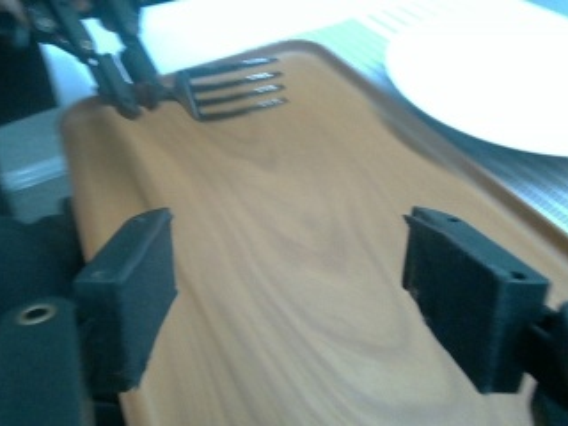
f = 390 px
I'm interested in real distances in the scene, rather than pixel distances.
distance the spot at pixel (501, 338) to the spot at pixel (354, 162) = 23.2 centimetres
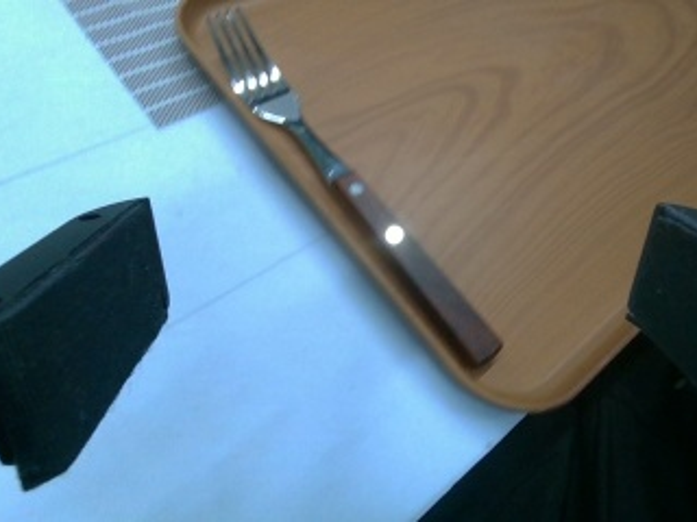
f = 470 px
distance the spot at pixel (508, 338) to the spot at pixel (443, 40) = 17.9 centimetres
